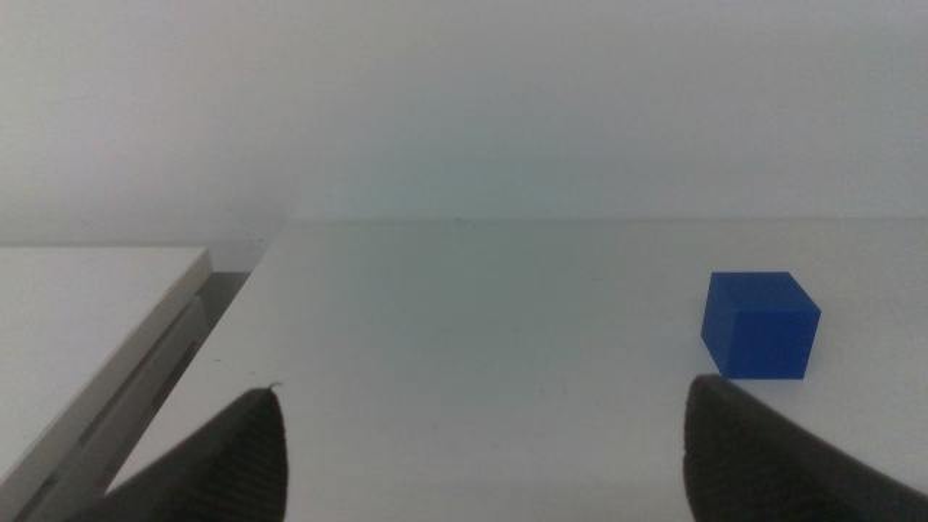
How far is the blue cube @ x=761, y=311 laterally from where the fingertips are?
17.3 cm right
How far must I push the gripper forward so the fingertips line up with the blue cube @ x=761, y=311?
25.3 cm
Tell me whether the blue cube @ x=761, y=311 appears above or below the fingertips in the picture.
above
